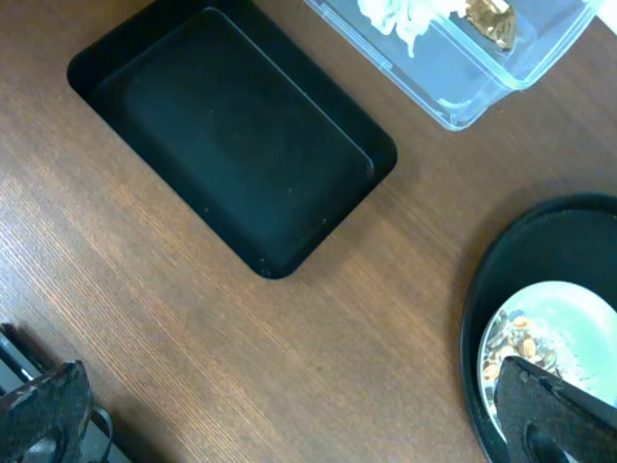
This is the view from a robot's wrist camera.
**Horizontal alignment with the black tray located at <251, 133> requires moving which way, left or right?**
Left

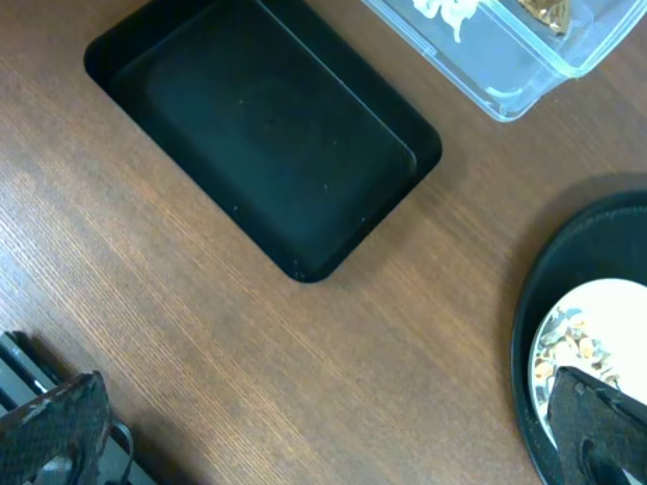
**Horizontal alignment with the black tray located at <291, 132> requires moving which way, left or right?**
Left

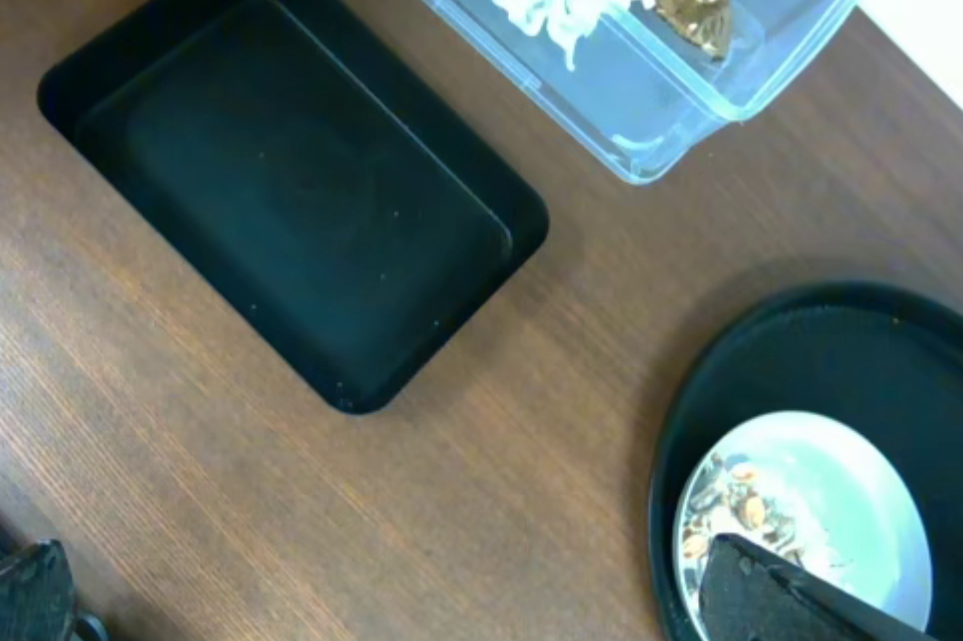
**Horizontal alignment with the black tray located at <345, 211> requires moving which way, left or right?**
Left

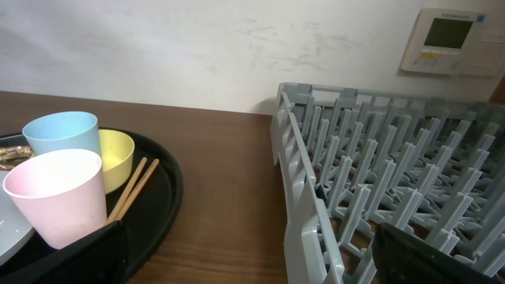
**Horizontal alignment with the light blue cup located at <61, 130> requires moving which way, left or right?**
Left

